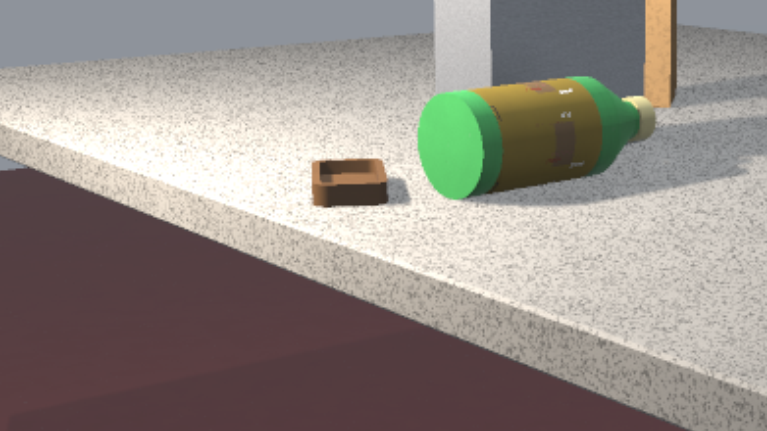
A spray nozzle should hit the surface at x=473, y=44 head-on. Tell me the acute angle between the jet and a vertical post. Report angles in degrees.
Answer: 90
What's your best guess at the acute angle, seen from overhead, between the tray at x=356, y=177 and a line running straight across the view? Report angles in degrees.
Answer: 87
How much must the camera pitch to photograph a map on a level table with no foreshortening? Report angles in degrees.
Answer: 78
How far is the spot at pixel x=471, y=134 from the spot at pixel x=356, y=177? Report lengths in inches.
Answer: 4.2
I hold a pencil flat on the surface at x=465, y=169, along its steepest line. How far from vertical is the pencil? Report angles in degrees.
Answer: 0
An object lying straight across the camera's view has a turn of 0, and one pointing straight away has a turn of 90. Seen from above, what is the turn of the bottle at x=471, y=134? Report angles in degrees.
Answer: 35
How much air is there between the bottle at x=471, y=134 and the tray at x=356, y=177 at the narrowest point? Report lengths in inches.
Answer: 0.9
